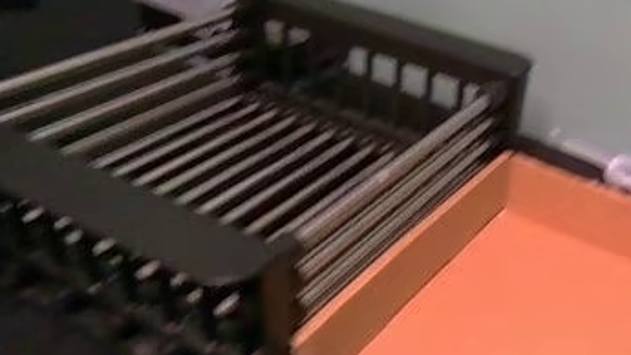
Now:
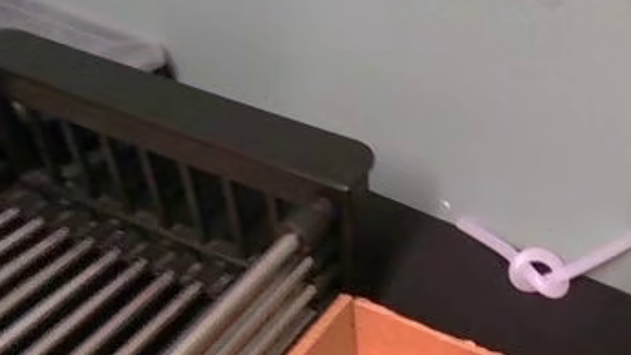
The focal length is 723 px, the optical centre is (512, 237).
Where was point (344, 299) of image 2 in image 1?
[508, 153]
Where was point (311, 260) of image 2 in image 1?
[490, 121]
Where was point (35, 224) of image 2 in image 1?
[273, 112]
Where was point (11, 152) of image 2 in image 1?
[260, 66]
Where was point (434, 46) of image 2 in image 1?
[565, 6]
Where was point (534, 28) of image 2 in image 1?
out of view
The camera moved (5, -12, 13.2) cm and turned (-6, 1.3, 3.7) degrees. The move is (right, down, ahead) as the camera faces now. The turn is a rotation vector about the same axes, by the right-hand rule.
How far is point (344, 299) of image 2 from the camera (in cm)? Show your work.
Match in image 1: (508, 153)
Lens distortion: small
With the camera's turn undone = (508, 153) rotated by (6, -1.3, -3.7) degrees = (483, 76)
Disparity in y = 76 - 299 = -223 px
Pixels from centre = 76 - 237 = -161 px
Depth = (focal length * move down - pixels from centre * move ahead) / disparity = (723 * (-12) - (-161) * 13.2) / (-223) = (-8676 - (-2125.2)) / (-223) = -6550.8 / (-223) = 29.4 cm
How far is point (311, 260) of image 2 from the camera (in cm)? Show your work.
Match in image 1: (490, 121)
Lens distortion: small
With the camera's turn undone = (490, 121) rotated by (6, -1.3, -3.7) degrees = (463, 44)
Disparity in y = 44 - 260 = -216 px
Pixels from centre = 44 - 237 = -193 px
Depth = (focal length * move down - pixels from centre * move ahead) / disparity = (723 * (-12) - (-193) * 13.2) / (-216) = (-8676 - (-2547.6)) / (-216) = -6128.4 / (-216) = 28.4 cm
